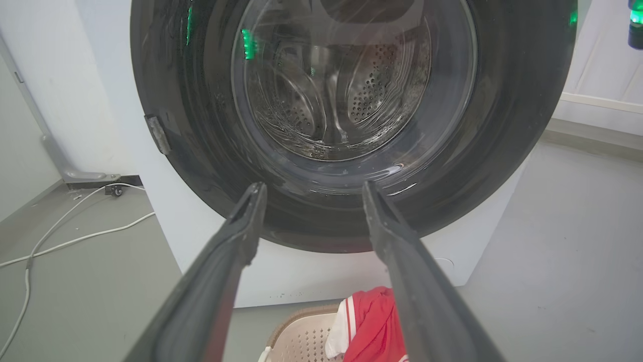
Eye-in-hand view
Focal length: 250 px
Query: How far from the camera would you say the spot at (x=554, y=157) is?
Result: 45.3 in
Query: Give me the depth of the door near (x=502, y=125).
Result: 12.5 in
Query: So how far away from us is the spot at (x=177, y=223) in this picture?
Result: 15.6 in
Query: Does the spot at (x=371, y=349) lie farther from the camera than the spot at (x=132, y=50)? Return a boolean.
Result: true
